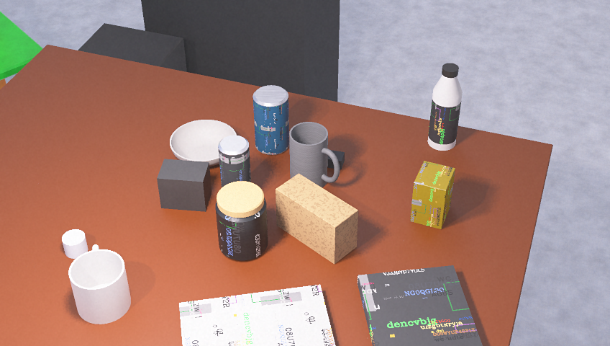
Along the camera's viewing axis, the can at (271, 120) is 1.67 m out.
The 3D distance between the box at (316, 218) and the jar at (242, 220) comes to 0.12 m.
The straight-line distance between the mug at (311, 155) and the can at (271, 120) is 0.13 m.
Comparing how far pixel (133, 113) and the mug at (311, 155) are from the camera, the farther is pixel (133, 113).
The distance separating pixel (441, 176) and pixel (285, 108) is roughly 0.32 m.
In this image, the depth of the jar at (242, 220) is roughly 1.45 m.
